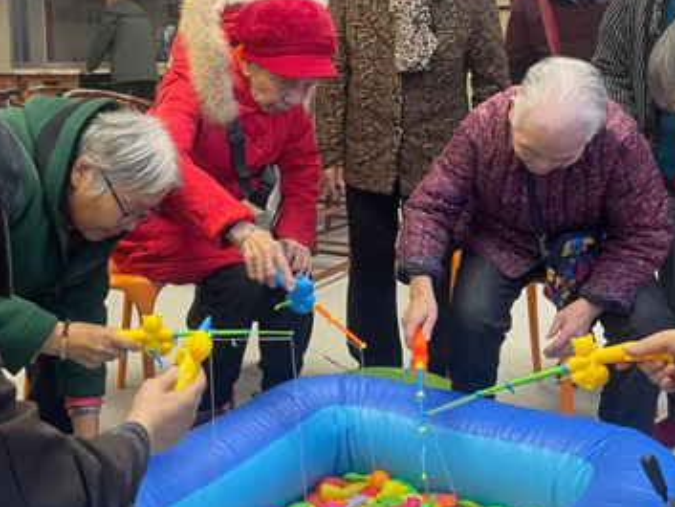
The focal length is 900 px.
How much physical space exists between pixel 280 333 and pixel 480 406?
1.88 feet

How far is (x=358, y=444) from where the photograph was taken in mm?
2245

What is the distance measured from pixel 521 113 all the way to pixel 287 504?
1055mm

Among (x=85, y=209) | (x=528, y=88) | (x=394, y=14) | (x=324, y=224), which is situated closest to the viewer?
(x=85, y=209)

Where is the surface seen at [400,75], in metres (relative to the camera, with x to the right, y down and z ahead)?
(0.18, -0.52, 2.60)

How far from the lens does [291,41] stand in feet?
6.96

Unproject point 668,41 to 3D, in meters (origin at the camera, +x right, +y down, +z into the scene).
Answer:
(0.47, -0.31, 1.29)

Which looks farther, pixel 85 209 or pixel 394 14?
pixel 394 14

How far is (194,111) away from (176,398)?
105 centimetres

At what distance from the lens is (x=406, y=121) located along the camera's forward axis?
2620 mm

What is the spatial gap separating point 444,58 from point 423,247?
0.71 metres

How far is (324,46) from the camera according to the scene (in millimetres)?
2146

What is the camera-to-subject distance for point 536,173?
2.11 m

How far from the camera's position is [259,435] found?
2029mm

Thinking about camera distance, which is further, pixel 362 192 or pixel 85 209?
pixel 362 192

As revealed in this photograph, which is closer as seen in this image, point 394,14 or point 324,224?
point 394,14

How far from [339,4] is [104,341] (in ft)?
4.58

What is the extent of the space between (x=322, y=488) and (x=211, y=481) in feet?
1.22

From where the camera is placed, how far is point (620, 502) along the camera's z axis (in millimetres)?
1683

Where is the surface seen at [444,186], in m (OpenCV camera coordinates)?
(0.26, -0.16, 2.20)

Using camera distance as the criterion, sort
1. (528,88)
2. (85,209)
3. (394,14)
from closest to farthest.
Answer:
(85,209), (528,88), (394,14)

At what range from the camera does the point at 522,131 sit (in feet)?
6.50

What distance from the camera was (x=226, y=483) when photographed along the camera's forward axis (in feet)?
6.30
